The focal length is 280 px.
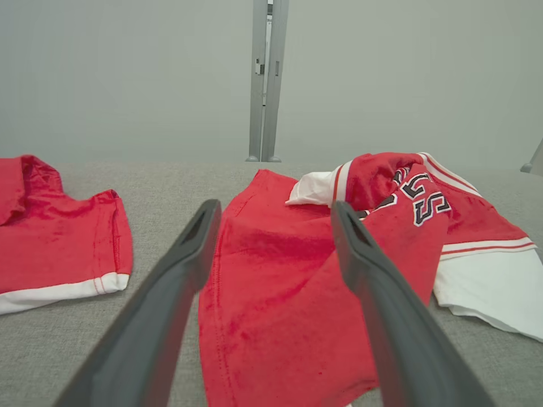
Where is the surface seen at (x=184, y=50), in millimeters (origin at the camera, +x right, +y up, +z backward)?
(-209, 369, -641)

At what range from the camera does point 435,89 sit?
0.786 metres

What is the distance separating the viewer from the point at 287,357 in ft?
0.632

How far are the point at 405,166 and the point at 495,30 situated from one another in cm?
74.1

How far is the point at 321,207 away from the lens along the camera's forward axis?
1.111ft

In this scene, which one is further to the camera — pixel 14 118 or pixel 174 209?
pixel 14 118

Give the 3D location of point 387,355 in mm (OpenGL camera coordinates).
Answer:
(26, -34, -63)

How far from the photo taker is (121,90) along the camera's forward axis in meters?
0.668

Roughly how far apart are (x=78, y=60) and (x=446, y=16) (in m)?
0.921

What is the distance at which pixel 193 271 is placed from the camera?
80 mm

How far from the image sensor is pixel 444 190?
0.324 metres

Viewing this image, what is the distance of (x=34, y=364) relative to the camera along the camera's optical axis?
0.179 metres

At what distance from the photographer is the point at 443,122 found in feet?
2.788

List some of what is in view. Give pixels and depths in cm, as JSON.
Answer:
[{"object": "garment", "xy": [278, 293], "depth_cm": 23.9}]

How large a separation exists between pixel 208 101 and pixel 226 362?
2.173 feet

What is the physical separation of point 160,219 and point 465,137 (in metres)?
0.986

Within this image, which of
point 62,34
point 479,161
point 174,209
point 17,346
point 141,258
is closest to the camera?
point 17,346
